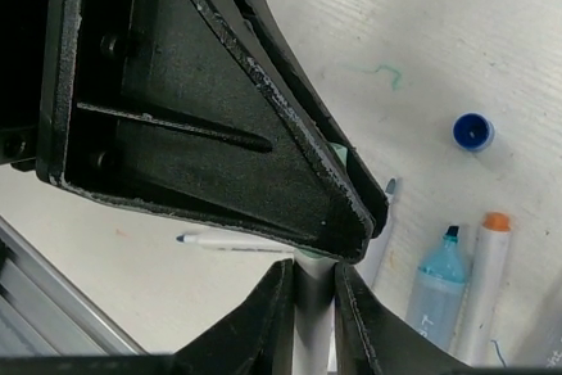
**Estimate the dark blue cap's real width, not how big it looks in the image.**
Looks like 0.017 m.

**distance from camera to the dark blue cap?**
Around 0.215 m.

